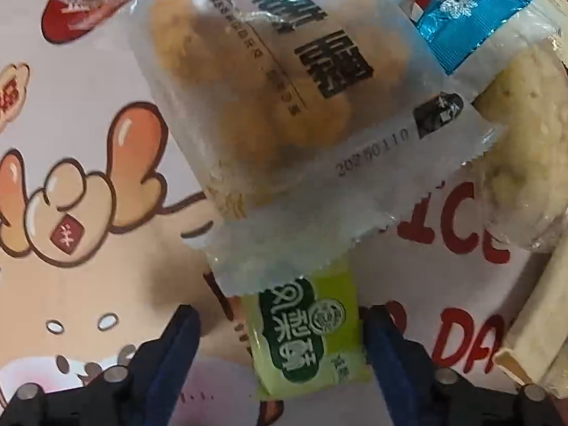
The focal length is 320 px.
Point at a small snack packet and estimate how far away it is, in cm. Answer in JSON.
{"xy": [305, 328], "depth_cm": 10.9}
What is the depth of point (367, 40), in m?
0.08
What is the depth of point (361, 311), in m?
0.12
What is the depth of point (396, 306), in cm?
12.4
